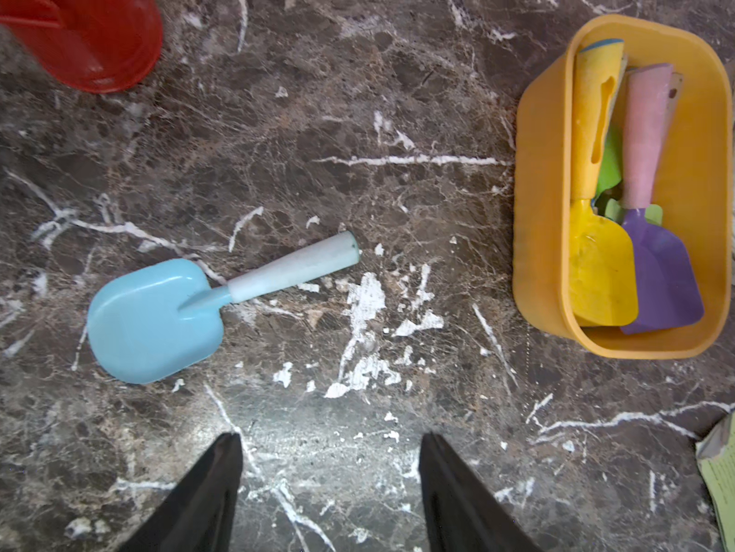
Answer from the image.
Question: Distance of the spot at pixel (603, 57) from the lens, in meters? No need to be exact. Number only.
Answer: 0.23

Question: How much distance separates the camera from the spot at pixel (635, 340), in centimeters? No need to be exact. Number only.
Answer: 29

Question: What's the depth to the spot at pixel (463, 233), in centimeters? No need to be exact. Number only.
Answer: 30

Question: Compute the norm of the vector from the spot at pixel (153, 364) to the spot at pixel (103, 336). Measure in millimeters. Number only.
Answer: 38

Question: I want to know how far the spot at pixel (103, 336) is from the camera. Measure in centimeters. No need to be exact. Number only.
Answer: 20

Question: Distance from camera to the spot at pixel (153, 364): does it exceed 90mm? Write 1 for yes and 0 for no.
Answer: 1

